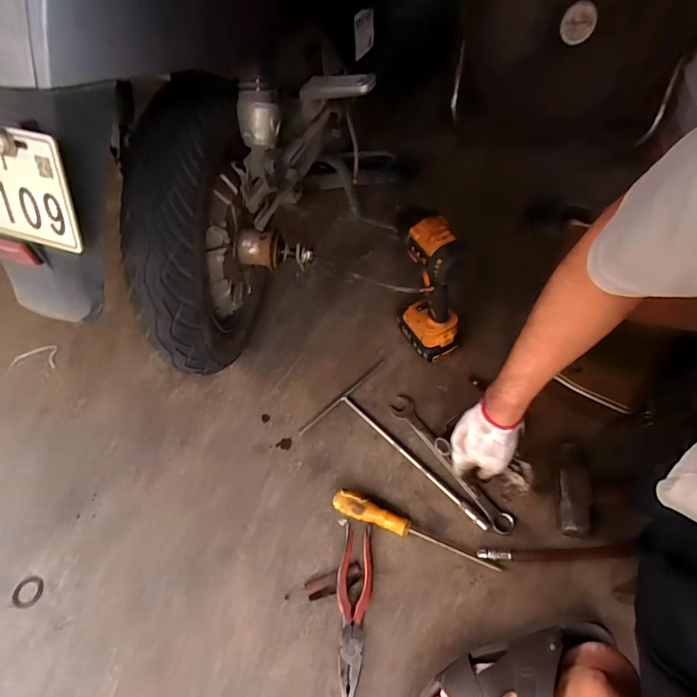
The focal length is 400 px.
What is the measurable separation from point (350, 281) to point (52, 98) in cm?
56.1

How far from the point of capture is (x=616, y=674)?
377 mm

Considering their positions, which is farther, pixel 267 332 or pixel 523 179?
pixel 523 179

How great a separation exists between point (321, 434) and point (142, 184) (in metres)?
0.42

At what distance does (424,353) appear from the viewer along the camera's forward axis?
0.71 meters

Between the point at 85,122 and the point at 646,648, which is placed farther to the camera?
the point at 85,122

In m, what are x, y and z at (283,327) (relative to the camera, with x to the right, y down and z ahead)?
(-0.123, -0.038, 0.793)

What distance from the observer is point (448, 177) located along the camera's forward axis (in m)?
1.25

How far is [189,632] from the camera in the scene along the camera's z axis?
1.687ft

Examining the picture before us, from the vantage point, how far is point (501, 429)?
18.81 inches

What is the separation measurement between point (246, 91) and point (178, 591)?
0.65 metres

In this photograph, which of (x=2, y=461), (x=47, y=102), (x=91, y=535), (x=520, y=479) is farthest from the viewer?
(x=2, y=461)

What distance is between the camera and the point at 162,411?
716 mm

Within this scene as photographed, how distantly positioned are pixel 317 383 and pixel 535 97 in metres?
0.95

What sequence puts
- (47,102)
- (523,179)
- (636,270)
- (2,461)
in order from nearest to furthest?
(636,270) < (47,102) < (2,461) < (523,179)

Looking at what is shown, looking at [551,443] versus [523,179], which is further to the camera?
[523,179]

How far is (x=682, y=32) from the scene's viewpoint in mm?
940

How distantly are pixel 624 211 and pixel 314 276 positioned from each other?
617 mm

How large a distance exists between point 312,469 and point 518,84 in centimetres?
106.8

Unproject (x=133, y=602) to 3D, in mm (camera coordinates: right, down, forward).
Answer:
(-290, 347, 549)

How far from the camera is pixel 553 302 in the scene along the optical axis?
0.40 m

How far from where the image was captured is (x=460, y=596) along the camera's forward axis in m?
0.51

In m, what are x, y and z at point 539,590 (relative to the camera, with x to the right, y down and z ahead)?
(0.258, 0.326, 0.507)
